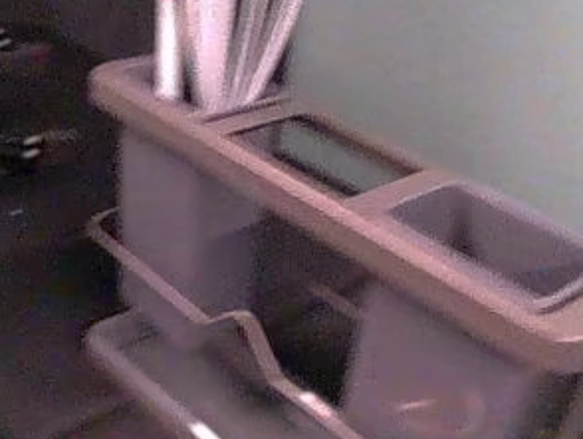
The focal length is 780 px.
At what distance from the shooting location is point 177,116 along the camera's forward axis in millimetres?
309

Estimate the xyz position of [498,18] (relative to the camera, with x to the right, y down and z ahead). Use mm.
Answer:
(210, -204, 826)

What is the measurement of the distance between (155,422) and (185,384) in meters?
0.02

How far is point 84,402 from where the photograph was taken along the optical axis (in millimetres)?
393

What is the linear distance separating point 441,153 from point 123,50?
398 mm

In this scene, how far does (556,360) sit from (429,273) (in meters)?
0.04

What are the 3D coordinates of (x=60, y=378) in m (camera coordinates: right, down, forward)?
(-0.123, 0.085, 0.404)

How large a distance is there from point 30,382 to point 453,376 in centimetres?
24.3

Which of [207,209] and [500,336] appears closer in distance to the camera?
[500,336]

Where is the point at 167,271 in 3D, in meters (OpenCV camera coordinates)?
(-0.058, 0.024, 0.360)

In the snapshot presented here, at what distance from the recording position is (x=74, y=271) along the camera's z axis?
482mm

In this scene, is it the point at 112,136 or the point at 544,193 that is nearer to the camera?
the point at 112,136

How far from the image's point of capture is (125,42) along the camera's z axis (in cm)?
93.9

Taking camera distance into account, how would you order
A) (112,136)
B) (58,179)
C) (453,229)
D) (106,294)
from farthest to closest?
(112,136) > (58,179) > (106,294) > (453,229)

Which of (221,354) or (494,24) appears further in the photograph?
(494,24)

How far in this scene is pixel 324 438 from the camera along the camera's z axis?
373mm

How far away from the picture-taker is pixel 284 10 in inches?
12.54

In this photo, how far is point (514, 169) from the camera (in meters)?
0.87

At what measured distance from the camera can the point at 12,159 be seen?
418 millimetres

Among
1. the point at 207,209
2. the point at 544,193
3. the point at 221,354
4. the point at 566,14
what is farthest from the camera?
the point at 544,193

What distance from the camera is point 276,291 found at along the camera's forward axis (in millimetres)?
499

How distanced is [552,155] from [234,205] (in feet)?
1.86

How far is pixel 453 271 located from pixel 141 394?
0.21 m
